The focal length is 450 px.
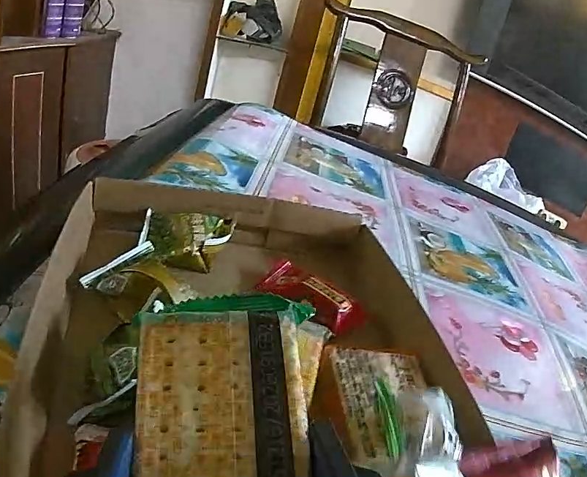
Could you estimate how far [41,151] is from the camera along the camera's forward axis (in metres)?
1.271

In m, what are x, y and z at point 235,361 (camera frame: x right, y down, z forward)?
(-0.016, 0.034, 0.122)

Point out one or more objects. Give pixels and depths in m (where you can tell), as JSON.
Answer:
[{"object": "wooden chair", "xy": [400, 61], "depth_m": 1.115}, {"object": "clear-wrapped biscuit pack", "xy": [201, 467]}, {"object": "small red packet", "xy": [309, 292], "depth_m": 0.271}, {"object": "open cardboard box", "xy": [302, 222], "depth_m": 0.329}]

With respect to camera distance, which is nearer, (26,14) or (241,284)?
(241,284)

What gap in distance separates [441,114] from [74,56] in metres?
1.303

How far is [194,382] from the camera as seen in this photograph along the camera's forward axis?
0.115 m

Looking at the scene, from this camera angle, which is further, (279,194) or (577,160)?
(577,160)

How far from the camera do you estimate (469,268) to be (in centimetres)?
42.8

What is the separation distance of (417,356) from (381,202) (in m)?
0.277

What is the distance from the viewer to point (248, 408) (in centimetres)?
11.1

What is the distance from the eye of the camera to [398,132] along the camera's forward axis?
46.28 inches

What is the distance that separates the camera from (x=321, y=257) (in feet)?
1.110

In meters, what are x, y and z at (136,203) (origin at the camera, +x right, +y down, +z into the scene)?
(-0.105, -0.025, 0.291)

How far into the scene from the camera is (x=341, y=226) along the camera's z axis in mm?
337

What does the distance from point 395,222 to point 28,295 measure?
35.7 centimetres

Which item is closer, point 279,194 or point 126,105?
point 279,194

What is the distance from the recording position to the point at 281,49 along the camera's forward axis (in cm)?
144.4

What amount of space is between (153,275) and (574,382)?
1.127 ft
